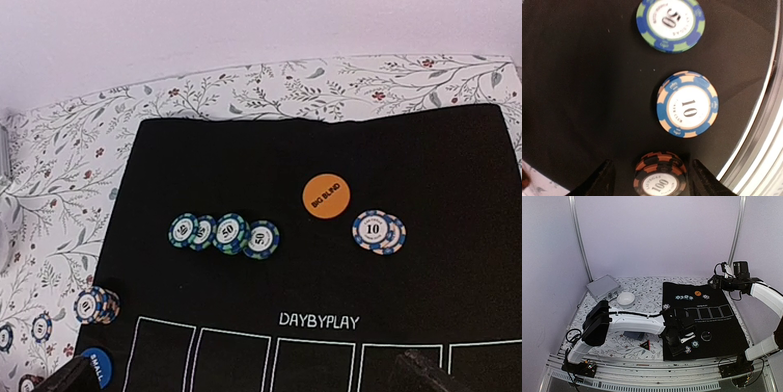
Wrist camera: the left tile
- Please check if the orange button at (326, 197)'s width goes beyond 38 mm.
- yes
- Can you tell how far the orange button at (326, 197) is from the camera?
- The distance between the lens and the orange button at (326, 197) is 35.0 cm.
